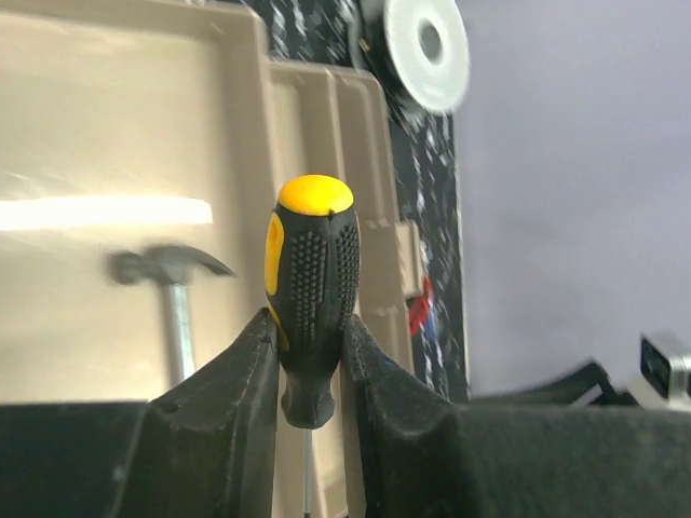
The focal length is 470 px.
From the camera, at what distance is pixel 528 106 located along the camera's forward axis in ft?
2.63

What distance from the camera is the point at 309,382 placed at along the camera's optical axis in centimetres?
13.7

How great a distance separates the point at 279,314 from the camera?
129mm

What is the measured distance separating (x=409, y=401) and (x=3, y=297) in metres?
0.21

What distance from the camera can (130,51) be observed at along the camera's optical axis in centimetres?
24.2

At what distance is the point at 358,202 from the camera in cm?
55.7

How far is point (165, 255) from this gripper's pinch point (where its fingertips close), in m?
0.13

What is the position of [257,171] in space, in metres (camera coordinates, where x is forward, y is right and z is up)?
(0.274, -0.052, 0.052)

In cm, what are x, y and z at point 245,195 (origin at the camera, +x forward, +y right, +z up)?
(28.3, -6.1, 3.9)

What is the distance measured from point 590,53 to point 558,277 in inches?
13.86

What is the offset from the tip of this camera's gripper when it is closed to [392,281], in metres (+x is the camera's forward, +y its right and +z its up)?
(0.404, 0.066, -0.007)

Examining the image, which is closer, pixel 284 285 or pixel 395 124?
pixel 284 285

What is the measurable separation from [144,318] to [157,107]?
117 mm

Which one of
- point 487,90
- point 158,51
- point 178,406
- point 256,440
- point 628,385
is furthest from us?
point 487,90

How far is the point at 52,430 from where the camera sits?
0.03 m

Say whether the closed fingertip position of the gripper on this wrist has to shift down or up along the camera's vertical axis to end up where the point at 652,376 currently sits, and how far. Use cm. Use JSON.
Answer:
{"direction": "down", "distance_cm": 7.7}

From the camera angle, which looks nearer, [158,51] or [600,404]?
[158,51]

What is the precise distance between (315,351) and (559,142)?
0.76 meters

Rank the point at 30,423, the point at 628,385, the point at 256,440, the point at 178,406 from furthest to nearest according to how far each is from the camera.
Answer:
the point at 628,385, the point at 256,440, the point at 178,406, the point at 30,423

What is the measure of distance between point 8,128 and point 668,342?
46.9 centimetres

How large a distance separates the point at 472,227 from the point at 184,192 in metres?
0.70

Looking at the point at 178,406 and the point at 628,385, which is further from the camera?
the point at 628,385

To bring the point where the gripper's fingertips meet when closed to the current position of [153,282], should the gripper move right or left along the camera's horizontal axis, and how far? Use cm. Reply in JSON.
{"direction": "left", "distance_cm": 9.5}

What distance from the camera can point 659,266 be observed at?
701 millimetres

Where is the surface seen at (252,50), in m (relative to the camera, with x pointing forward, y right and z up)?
(0.262, -0.053, 0.119)

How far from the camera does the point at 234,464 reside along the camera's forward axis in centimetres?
7.2

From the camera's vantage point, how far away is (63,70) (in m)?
0.22
